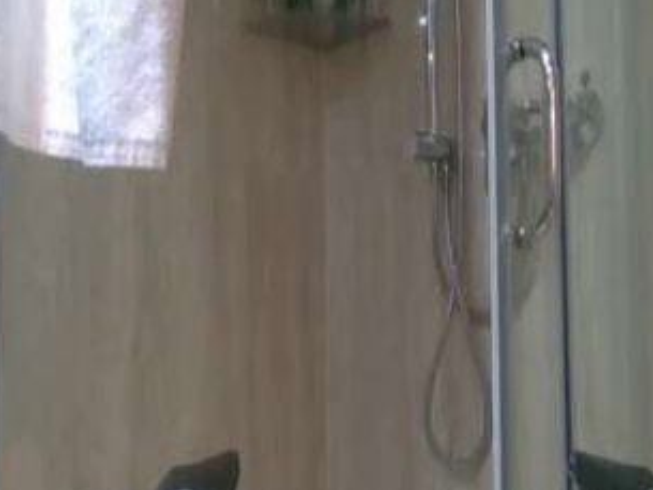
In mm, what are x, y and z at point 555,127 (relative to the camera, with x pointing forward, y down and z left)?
(664, -86, -223)

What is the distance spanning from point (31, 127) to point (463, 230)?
808 mm

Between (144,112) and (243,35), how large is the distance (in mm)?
951

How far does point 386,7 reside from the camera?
1.446 metres

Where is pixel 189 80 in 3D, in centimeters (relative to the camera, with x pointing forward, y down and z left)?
(134.0, -23.5, 25.5)

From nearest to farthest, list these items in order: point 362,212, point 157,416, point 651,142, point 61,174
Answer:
point 651,142, point 61,174, point 157,416, point 362,212

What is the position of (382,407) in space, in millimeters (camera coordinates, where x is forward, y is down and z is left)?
(1406, 245, -116)

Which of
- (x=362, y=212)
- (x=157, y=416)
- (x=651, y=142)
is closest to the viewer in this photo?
(x=651, y=142)

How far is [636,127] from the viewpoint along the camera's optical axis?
100.3 centimetres

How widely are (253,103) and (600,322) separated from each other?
2.573 feet

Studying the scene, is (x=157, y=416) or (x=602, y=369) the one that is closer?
(x=602, y=369)

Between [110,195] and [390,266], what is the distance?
1.776ft

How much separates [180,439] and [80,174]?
0.417 m

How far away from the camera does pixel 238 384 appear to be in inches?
56.33

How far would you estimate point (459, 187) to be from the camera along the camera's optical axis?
4.172 feet

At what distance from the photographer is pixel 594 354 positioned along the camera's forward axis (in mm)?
1062

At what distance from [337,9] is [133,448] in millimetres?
771

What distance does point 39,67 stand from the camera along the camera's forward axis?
2.124 ft

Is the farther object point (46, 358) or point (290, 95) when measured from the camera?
point (290, 95)

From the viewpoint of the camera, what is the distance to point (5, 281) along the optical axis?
3.852 feet

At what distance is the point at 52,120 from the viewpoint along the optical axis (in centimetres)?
65.2

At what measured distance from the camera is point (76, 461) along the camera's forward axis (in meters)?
1.229

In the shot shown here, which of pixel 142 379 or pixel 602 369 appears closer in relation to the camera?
pixel 602 369
